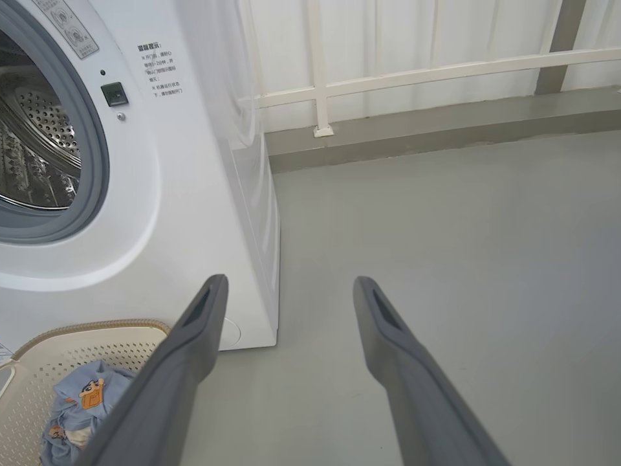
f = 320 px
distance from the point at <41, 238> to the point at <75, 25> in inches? 11 in
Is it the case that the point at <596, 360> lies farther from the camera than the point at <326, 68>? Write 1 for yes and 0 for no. 0
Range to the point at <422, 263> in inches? 27 in
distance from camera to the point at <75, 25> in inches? 10 in
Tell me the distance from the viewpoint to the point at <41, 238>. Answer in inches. 16 in
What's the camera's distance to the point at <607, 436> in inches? 16 in
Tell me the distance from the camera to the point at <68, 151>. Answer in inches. 20 in
